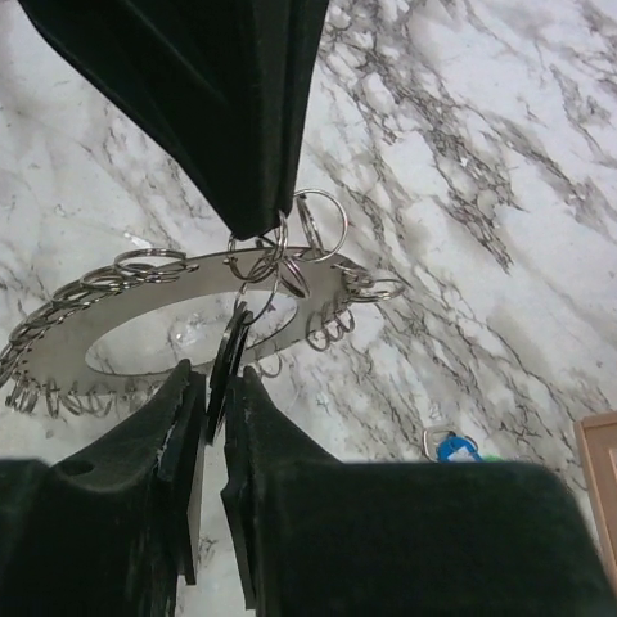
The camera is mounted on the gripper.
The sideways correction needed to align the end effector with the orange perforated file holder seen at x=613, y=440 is 0.213m right.
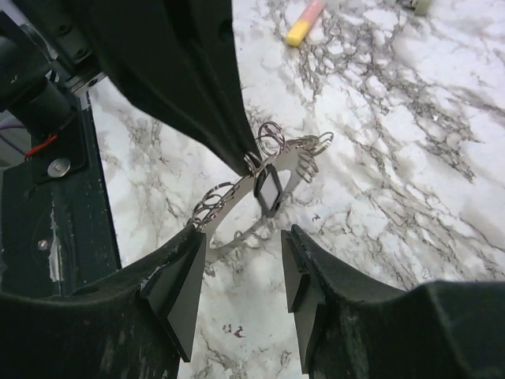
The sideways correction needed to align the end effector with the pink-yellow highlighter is 0.091m right.
